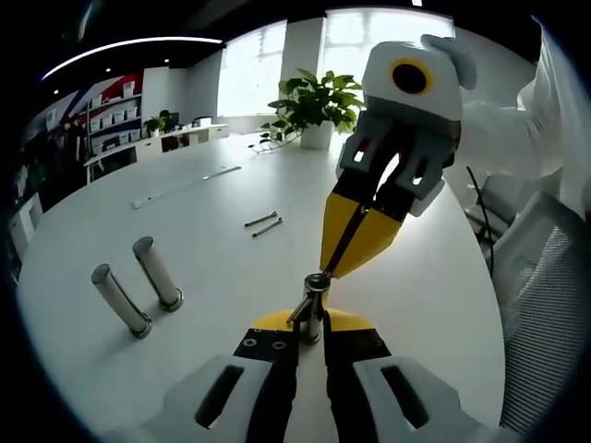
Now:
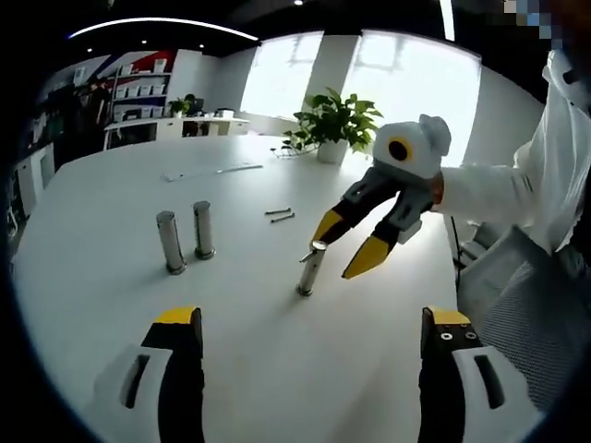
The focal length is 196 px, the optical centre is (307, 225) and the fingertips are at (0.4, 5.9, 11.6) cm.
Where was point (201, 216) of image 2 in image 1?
[146, 258]
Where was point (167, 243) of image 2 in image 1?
[116, 304]
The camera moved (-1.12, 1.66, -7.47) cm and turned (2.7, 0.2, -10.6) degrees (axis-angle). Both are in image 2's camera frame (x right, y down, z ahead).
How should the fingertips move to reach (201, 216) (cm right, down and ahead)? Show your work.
In image 1: (146, 258)
Lens distortion: too large to triangulate
Depth by eye: about 17.5 cm
Right of the camera: about -10.6 cm
Down from the camera: about -0.9 cm
Offset = (right, down, depth) - fingertips = (-10.6, -0.9, 17.5) - (0.4, 5.9, 11.6) = (-11.0, -6.8, 5.9) cm
If I closed now, would that point be between the fingertips? no
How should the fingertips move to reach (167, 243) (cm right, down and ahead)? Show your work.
In image 1: (116, 304)
Lens distortion: too large to triangulate
Depth by eye: about 15.2 cm
Right of the camera: about -13.4 cm
Down from the camera: about 1.7 cm
Offset = (right, down, depth) - fingertips = (-13.4, 1.7, 15.2) - (0.4, 5.9, 11.6) = (-13.8, -4.2, 3.6) cm
If I closed now, would that point be between the fingertips? no
